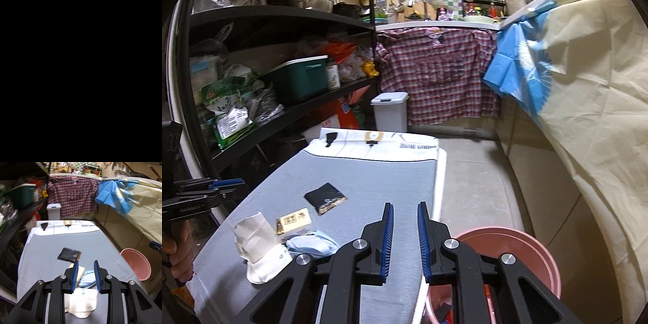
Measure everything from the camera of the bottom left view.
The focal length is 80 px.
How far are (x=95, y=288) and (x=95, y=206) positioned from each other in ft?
3.978

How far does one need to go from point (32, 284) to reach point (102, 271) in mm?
237

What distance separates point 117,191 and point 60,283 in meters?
0.888

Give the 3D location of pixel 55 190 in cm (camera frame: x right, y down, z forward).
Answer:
(-39.0, -75.6, 87.7)

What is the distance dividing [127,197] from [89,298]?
75.2 cm

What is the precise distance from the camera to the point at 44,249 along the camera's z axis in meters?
0.326

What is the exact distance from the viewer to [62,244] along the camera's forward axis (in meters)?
0.373

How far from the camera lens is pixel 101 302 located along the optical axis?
178 millimetres

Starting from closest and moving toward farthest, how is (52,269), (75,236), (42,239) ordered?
(52,269) < (42,239) < (75,236)

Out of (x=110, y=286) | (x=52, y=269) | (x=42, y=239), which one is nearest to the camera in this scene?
(x=110, y=286)

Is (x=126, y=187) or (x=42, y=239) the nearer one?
(x=42, y=239)

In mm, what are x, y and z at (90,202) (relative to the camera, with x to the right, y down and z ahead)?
(154, -664, 1134)

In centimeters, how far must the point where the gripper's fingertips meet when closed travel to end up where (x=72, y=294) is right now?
14.0

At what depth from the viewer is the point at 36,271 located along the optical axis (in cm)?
23.4

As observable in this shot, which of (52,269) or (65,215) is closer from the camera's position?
(52,269)

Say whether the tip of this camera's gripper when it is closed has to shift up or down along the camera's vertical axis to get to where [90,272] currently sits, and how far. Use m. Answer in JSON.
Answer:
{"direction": "down", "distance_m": 0.067}

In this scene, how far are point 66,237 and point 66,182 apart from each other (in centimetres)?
95.2

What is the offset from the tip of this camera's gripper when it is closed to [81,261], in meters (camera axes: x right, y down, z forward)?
(-0.009, 0.041, 0.172)

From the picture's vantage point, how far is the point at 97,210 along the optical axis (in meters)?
1.183

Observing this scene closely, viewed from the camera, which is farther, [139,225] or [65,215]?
[65,215]

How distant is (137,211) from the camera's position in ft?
1.444

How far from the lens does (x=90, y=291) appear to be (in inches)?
7.78

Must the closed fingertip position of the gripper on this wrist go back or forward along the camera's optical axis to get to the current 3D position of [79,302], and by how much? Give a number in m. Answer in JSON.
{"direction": "forward", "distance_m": 0.044}

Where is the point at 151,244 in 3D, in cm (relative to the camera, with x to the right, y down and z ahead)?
(21.4, 0.5, 16.2)

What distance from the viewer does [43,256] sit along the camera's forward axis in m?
0.295

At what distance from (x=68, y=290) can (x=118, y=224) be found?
2.817ft

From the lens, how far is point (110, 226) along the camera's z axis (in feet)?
3.010
